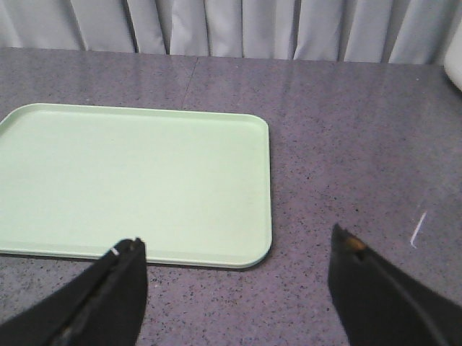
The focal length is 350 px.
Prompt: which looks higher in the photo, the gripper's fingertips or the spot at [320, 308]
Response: In the photo, the gripper's fingertips appear higher than the spot at [320, 308].

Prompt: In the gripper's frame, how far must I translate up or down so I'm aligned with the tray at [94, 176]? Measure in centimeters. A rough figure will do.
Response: The gripper should go 9 centimeters down.

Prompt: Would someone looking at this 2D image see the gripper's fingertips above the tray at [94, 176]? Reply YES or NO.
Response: NO.

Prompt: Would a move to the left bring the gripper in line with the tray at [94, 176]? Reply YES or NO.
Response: YES

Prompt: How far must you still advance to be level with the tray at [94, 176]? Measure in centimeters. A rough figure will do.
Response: Around 30 centimeters forward.

